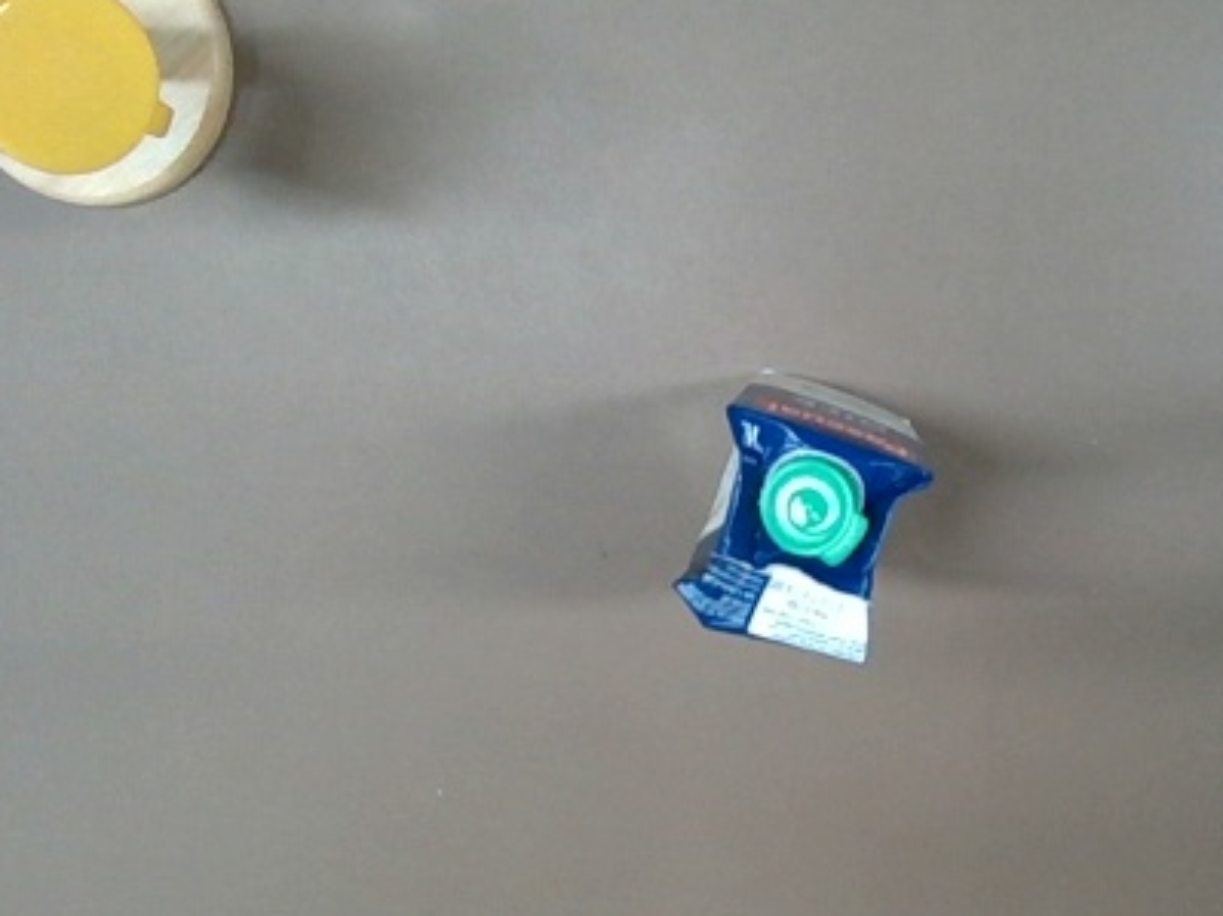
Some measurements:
To pick up the green cap seen at 810,507, how wide is it across (cm)? Digits only.
3.2

What depth does the camera see the green cap seen at 810,507 at (cm)? Digits only.
37.4

